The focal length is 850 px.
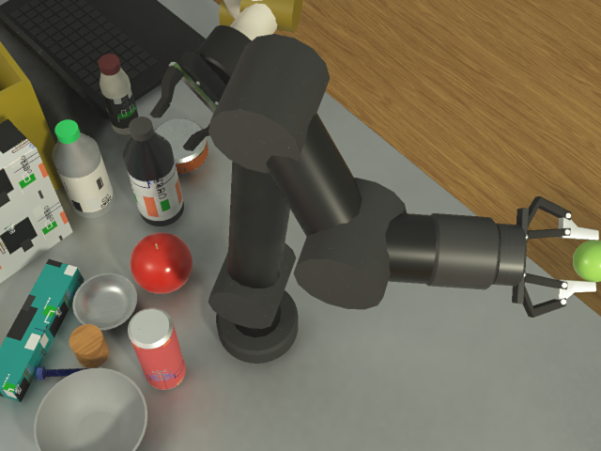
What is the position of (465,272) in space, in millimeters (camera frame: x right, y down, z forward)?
(145, 41, 750)

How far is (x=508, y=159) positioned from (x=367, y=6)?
2.189ft

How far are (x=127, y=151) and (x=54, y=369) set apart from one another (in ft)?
0.975

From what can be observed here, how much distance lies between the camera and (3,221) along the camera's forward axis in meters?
1.103

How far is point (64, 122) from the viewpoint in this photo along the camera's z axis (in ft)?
3.676

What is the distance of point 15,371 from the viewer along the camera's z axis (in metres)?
1.071

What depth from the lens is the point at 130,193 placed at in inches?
49.67

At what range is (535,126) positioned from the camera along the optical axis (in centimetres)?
229.1

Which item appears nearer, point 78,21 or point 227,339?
point 227,339

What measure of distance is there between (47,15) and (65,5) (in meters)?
0.036

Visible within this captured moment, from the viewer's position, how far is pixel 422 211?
1.240 metres

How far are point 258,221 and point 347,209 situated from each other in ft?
0.470

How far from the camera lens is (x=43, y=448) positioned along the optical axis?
1.016 metres

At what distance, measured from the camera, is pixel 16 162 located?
1.050m

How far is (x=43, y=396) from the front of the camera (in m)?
1.091

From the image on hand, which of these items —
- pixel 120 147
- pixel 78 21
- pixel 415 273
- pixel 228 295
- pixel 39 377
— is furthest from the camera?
pixel 78 21

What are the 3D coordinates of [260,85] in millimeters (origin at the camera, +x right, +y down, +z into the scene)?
(-33, -115, 703)

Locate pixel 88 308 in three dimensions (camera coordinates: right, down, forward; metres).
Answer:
(-0.286, 0.112, 1.153)

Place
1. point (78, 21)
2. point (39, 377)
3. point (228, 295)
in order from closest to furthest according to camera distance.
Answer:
1. point (228, 295)
2. point (39, 377)
3. point (78, 21)

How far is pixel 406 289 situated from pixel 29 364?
50.4cm

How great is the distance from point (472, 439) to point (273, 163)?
20.20 inches
